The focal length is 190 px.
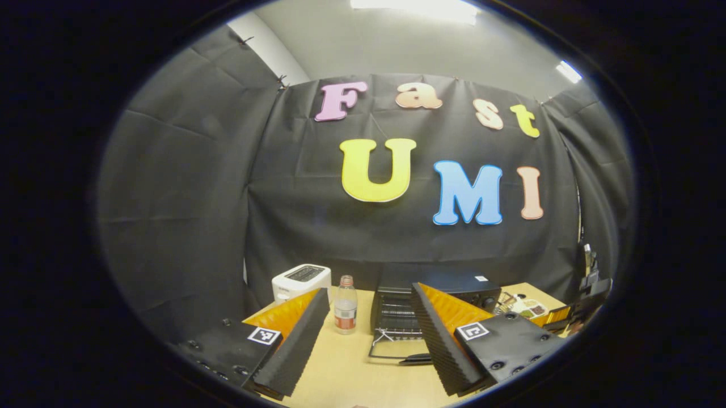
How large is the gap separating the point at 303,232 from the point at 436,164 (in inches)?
27.26

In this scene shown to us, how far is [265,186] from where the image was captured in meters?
0.830

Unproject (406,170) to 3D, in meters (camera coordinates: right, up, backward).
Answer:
(0.186, 0.183, -0.756)

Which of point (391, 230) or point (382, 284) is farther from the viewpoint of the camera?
point (391, 230)

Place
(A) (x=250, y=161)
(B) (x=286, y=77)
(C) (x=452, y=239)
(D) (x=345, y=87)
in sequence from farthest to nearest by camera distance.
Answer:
(B) (x=286, y=77)
(D) (x=345, y=87)
(A) (x=250, y=161)
(C) (x=452, y=239)

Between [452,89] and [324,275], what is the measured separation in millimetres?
1291

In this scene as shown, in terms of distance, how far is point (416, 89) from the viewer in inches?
33.31

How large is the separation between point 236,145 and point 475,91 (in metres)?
1.452

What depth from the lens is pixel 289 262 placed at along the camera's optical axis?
31.48 inches

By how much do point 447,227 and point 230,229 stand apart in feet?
3.159

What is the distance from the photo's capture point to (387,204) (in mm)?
748

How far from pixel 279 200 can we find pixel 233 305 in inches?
25.56

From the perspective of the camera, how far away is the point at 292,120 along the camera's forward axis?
91.2 centimetres

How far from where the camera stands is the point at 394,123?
82.0 centimetres

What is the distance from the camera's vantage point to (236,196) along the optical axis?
27.93 inches

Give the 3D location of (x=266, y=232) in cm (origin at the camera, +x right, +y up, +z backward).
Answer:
(-48.7, -14.1, -81.3)

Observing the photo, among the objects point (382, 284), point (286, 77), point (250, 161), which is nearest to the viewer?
point (382, 284)

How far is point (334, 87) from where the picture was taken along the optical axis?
94.7cm

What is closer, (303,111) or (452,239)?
(452,239)

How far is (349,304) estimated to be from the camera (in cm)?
39.6

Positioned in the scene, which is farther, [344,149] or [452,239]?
[344,149]

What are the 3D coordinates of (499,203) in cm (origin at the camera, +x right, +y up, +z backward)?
(64.0, 1.9, -67.6)

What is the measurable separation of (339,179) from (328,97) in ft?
2.217
